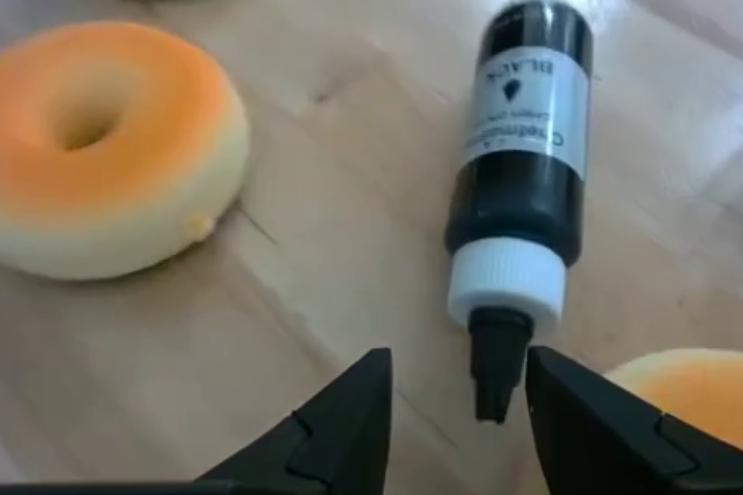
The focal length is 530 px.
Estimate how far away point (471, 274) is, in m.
0.12
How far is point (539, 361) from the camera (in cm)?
9.9
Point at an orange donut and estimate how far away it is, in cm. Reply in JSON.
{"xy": [60, 163], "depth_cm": 13.4}
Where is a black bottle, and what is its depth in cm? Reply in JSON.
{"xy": [514, 215], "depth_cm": 12.3}
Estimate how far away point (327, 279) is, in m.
0.15
